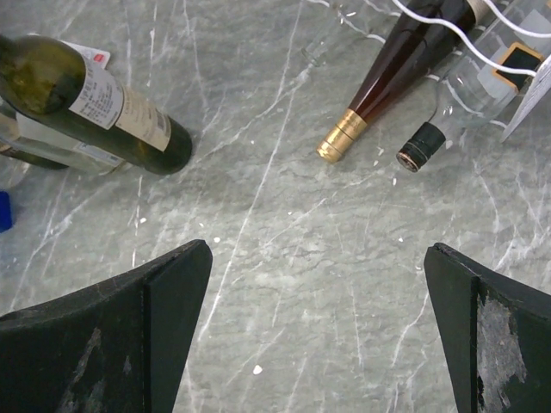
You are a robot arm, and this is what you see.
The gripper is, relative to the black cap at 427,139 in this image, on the left.
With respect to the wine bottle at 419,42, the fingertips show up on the left side of the frame.
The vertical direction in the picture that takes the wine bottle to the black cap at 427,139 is down.
